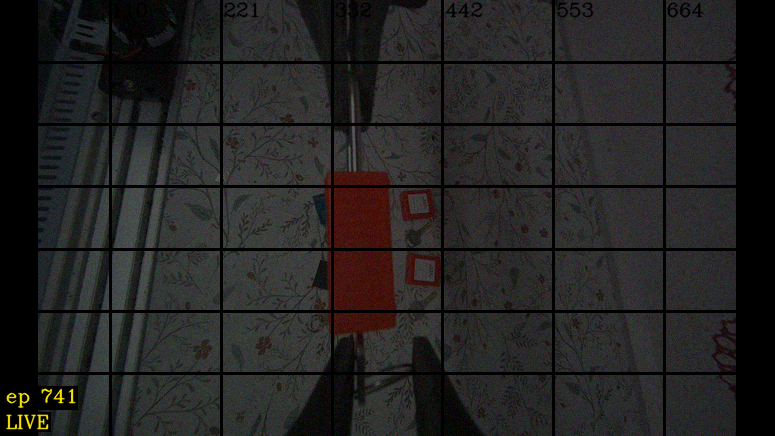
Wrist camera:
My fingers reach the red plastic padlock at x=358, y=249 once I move 7 millimeters left, 44 millimeters up and 1 millimeter forward.
